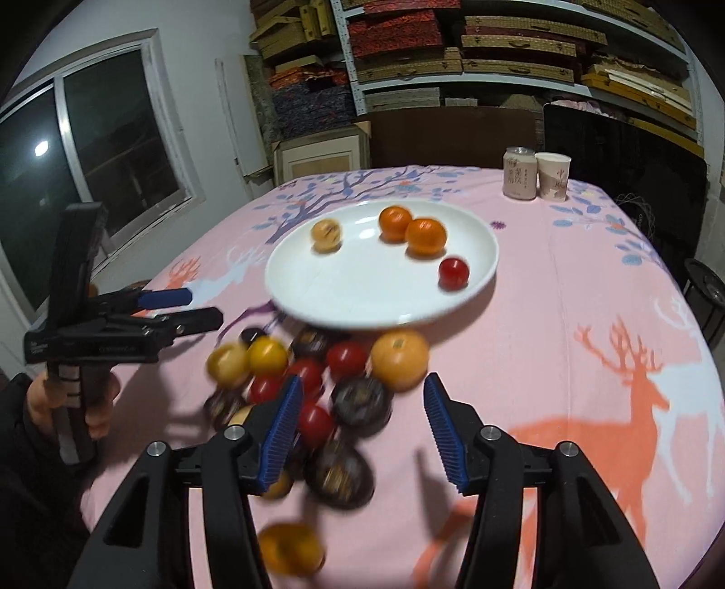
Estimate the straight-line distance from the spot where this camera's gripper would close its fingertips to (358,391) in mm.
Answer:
55

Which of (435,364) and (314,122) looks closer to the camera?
(435,364)

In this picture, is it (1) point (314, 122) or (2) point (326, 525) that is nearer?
(2) point (326, 525)

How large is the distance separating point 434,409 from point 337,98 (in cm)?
168.9

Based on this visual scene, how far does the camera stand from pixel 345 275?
0.310m

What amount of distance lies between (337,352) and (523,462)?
0.157m

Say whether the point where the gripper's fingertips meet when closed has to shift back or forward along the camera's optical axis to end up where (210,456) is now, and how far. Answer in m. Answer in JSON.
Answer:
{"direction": "back", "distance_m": 0.067}

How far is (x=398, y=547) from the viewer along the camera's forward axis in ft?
0.371

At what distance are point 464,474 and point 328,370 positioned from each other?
0.151 metres

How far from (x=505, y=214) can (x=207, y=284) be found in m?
0.473

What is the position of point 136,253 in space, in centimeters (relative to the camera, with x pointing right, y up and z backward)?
(-110.3, 26.8, -99.3)

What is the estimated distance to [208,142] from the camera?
1.152 meters

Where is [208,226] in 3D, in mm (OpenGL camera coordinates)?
(-865, 458, -1328)

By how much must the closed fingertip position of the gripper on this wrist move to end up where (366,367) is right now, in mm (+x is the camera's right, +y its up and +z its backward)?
(0, -7, -76)

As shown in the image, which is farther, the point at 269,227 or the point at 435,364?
the point at 269,227

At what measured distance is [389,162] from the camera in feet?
4.248

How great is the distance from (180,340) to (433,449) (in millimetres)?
304

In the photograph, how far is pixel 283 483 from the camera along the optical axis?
0.142 metres

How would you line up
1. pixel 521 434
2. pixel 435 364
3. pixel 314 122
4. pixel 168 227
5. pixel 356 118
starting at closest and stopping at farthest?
pixel 521 434
pixel 435 364
pixel 168 227
pixel 356 118
pixel 314 122

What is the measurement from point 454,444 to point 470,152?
1372 mm

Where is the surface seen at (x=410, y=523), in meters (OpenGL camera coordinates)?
(0.026, -0.123, -0.123)

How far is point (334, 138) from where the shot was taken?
1296 mm

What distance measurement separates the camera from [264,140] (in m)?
1.451

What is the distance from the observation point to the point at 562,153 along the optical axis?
82.1 centimetres

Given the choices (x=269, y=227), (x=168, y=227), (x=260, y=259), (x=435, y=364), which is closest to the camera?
(x=435, y=364)

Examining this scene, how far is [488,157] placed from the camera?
1.075 meters

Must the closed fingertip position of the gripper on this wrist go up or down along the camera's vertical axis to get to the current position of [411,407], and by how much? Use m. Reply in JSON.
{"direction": "down", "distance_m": 0.033}
